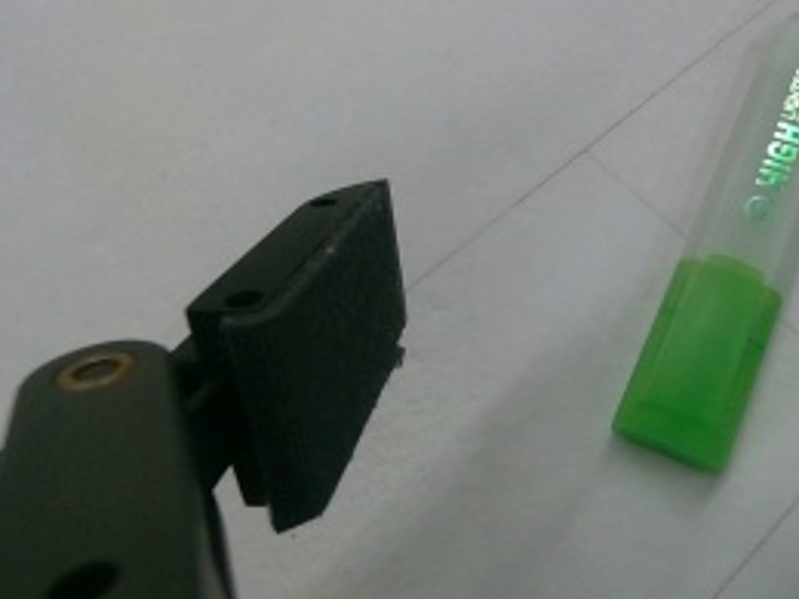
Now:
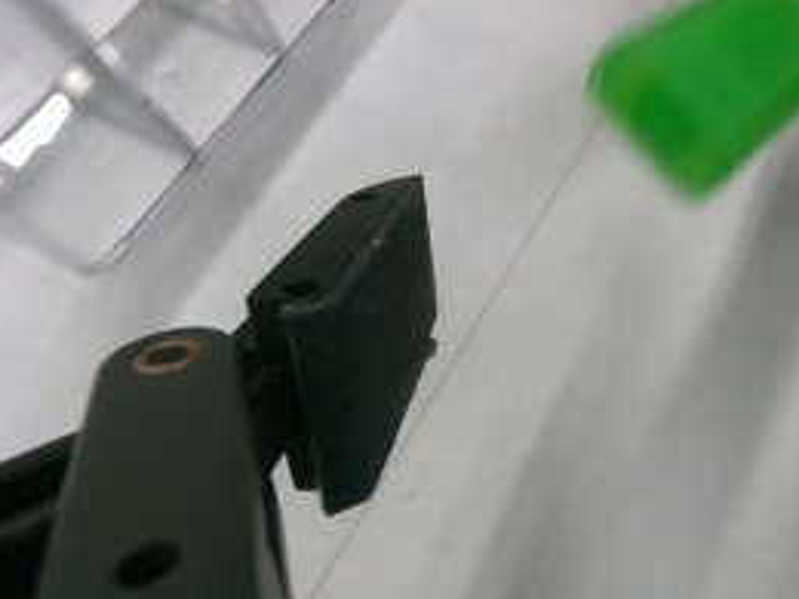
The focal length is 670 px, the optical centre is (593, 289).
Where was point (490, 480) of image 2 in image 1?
out of view
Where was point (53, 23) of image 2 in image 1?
out of view
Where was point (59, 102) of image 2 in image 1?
out of view
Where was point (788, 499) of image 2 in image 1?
out of view
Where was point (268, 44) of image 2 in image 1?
out of view
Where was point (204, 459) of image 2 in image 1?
on the gripper
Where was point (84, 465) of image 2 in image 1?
on the gripper
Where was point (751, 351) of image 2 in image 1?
out of view
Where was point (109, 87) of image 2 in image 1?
out of view
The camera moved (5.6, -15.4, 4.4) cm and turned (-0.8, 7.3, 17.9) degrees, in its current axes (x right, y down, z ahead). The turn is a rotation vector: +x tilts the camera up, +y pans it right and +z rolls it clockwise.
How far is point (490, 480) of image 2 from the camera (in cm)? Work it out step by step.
Same point in image 1: out of view, so can't triangulate
Depth by eye ~ 15.7 cm
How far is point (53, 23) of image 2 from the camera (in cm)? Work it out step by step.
Same point in image 1: out of view, so can't triangulate
Depth by eye ~ 20.9 cm
